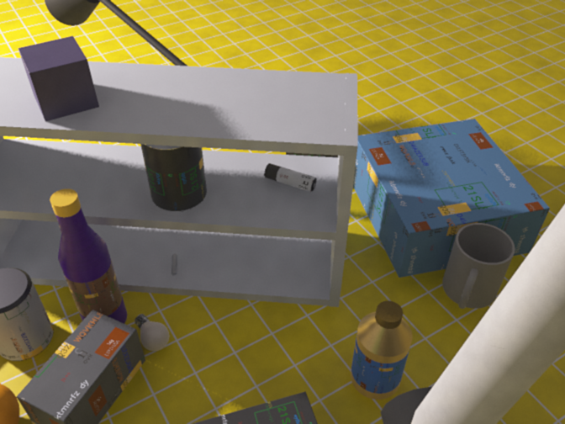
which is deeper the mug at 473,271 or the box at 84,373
Looks like the mug.

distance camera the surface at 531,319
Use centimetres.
Depth: 40.3 cm.

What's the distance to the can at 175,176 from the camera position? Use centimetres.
I'd say 71.0 cm.

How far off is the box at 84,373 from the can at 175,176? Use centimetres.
Approximately 25.5 cm.

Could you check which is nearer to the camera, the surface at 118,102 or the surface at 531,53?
The surface at 118,102 is the nearer one.

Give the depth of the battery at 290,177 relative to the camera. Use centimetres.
The camera is 78.0 cm from the battery at 290,177.

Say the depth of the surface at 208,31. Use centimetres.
Depth: 144.5 cm.

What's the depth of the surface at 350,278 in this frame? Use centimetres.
Its depth is about 87.3 cm.

